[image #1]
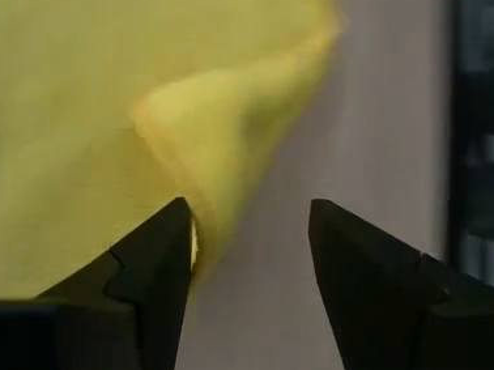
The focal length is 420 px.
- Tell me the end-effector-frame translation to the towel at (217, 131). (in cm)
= left 1; up 1; forward 4
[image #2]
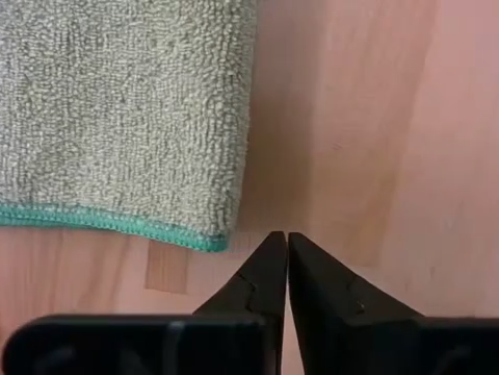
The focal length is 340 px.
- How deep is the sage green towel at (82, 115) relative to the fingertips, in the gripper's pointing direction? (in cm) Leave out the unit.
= 2
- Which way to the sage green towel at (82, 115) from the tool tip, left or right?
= left
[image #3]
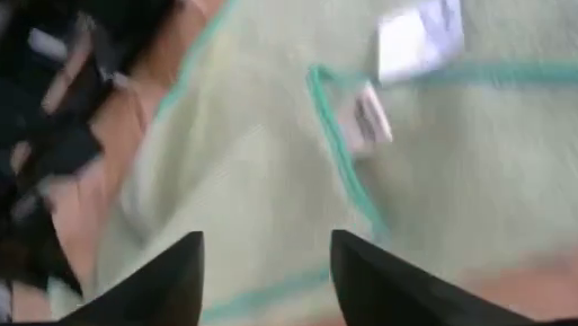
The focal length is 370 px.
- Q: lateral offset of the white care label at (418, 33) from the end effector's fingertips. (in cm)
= right 8
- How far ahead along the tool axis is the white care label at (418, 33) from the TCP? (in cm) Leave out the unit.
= 9
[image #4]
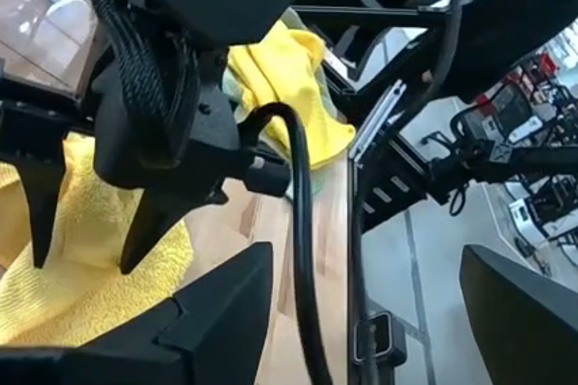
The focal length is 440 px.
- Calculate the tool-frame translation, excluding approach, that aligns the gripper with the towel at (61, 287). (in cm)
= left 18; down 9
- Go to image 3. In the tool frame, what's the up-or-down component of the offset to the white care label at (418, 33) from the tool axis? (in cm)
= up 6
